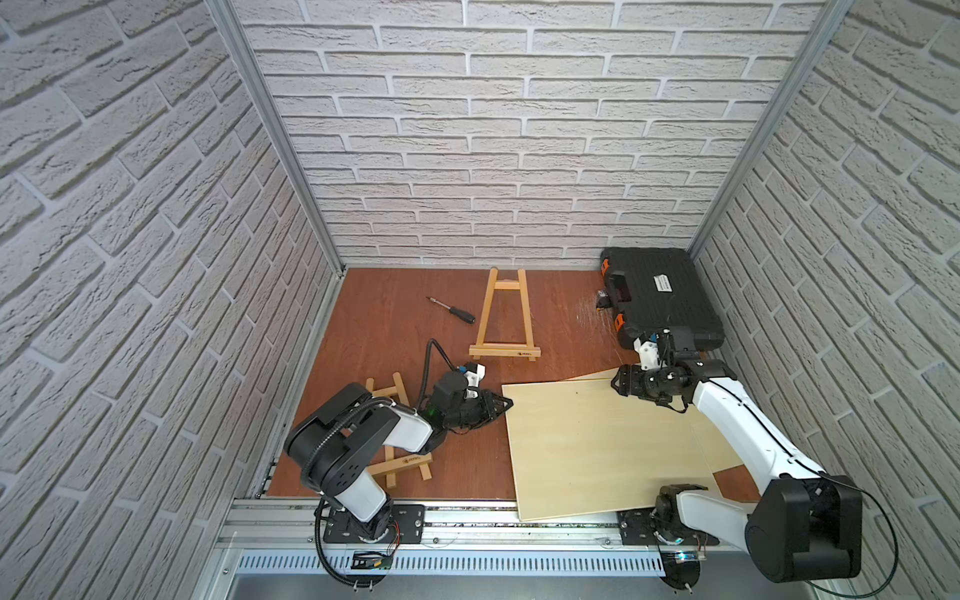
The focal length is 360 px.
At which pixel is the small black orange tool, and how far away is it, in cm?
(603, 301), 113.1 cm
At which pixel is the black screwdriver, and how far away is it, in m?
(465, 316), 1.090 m
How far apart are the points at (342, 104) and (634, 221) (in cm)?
86.9
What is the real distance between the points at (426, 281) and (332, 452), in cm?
78.4
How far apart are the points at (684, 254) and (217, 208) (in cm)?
126.2
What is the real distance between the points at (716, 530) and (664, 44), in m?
0.919
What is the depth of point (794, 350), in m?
0.810
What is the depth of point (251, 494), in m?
0.837
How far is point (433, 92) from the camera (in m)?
0.845
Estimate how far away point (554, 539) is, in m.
0.748
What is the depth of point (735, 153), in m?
0.962
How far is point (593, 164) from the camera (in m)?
0.983
